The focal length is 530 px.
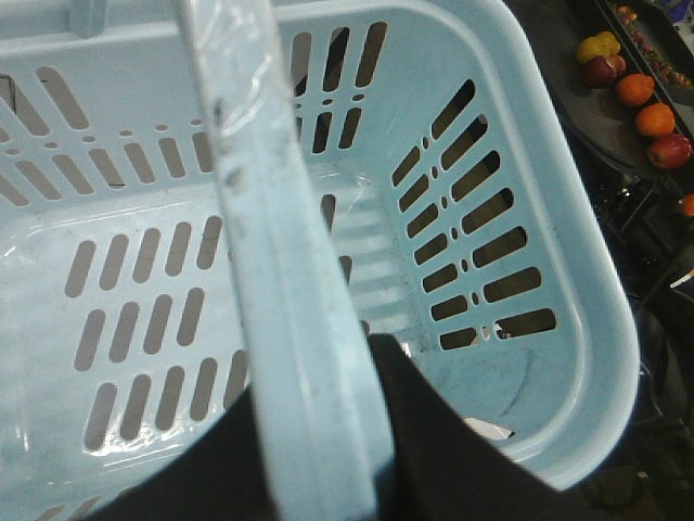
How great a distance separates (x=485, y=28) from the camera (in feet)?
0.764

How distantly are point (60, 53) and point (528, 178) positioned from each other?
0.193 m

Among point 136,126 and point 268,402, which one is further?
point 136,126

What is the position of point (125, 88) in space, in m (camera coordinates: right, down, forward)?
(-0.090, -0.065, 0.233)

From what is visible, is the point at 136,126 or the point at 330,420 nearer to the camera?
the point at 330,420

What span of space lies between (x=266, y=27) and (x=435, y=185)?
0.236 meters

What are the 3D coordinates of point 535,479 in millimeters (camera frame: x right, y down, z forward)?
(25, 30, 67)

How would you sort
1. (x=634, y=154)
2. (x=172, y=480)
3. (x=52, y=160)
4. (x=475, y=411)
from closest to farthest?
(x=172, y=480), (x=475, y=411), (x=52, y=160), (x=634, y=154)

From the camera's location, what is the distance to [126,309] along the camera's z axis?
314 mm

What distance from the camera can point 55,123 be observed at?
248mm

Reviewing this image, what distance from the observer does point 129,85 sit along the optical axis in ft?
0.761

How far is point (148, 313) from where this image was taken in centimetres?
31.5

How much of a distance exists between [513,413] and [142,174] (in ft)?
0.743

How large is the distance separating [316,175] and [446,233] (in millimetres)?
102

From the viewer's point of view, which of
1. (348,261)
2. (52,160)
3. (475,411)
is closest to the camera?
(475,411)

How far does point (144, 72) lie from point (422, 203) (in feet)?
0.599

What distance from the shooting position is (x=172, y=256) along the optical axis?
326 millimetres

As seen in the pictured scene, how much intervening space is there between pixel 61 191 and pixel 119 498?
0.279m

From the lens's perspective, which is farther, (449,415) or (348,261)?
(348,261)

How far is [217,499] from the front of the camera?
6.2 centimetres

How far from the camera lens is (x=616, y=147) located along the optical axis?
1.296 metres

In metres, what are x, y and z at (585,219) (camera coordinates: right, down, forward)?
(0.092, -0.007, 0.197)

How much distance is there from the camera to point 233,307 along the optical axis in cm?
34.4
